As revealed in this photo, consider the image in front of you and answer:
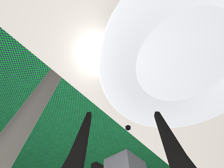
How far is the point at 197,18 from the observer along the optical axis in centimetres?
15.2

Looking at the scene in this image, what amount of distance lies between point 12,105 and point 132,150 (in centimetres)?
163.0

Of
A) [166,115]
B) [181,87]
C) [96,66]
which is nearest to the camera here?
[96,66]

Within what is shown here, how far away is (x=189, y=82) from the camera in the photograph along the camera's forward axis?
202 millimetres

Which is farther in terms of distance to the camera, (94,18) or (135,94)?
(135,94)

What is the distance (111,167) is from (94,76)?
202.7 cm

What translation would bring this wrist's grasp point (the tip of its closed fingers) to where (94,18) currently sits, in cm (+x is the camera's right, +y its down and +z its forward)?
(-3.3, -10.8, 1.4)

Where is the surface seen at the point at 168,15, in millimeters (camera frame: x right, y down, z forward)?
(64, -79, 148)

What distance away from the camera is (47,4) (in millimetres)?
142

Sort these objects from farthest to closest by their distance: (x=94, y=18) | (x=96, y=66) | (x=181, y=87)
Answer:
(x=181, y=87) → (x=96, y=66) → (x=94, y=18)

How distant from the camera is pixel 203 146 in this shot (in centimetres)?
31.2

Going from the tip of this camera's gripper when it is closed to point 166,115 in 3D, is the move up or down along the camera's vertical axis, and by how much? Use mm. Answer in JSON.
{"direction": "down", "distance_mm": 25}

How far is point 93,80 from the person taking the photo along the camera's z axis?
0.198 m

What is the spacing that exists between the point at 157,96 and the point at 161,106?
0.070ft

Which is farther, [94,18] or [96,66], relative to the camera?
[96,66]

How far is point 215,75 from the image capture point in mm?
196

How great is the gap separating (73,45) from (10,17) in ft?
0.242

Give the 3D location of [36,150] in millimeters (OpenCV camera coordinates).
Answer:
(-1064, 927, 1815)

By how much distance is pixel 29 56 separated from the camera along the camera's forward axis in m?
1.068

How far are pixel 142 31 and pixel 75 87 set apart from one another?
0.127 m

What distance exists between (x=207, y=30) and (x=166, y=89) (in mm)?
94

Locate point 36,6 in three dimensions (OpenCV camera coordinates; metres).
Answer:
(-0.084, -0.085, 0.143)

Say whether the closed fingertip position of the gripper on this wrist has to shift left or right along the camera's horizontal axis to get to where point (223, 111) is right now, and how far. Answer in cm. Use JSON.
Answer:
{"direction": "right", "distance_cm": 17.8}

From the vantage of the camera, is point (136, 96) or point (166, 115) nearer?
point (136, 96)

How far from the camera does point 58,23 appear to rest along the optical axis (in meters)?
0.153

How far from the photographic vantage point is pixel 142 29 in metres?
0.152

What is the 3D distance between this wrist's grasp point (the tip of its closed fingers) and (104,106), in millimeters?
95
